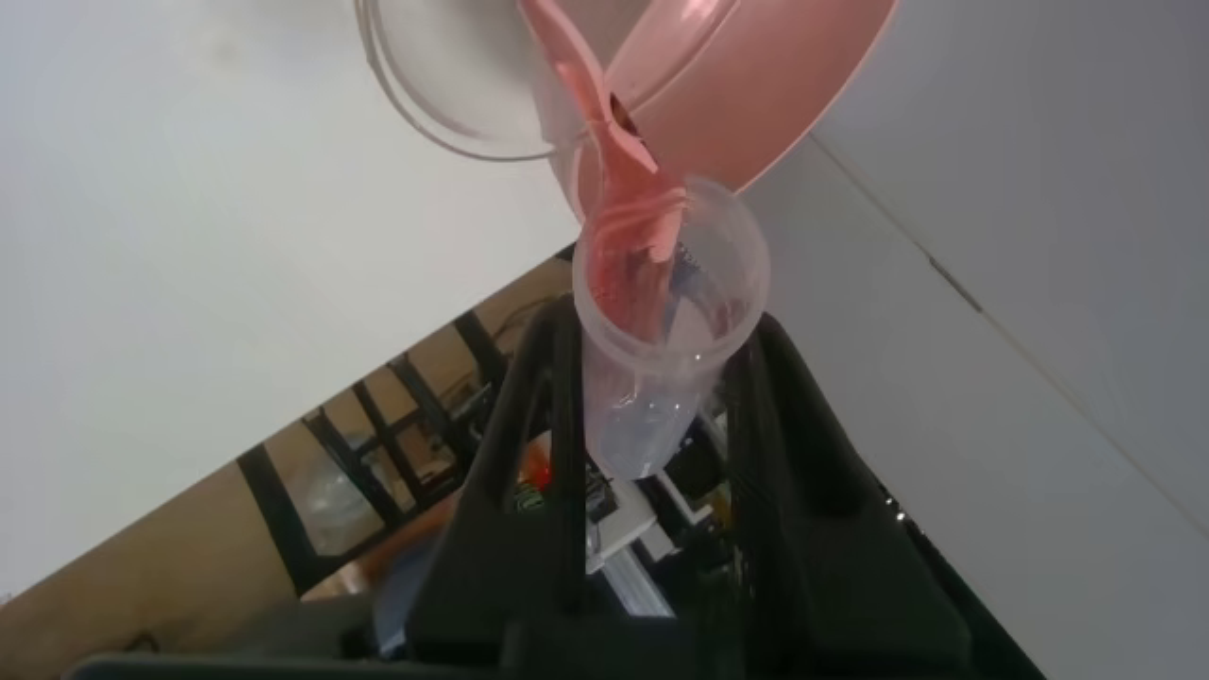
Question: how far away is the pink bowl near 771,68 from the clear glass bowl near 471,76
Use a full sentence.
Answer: The clear glass bowl near 471,76 and the pink bowl near 771,68 sit about 5.2 inches from each other.

